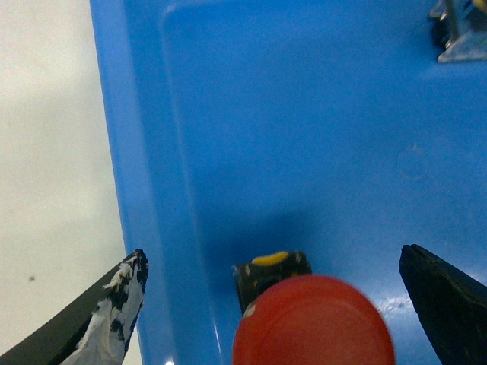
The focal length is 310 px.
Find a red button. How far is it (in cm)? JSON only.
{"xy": [312, 319], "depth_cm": 6.5}
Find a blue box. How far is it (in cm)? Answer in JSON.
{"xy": [305, 125], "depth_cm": 15.2}
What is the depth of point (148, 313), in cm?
11.1
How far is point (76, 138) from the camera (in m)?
0.15
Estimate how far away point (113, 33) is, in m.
0.13
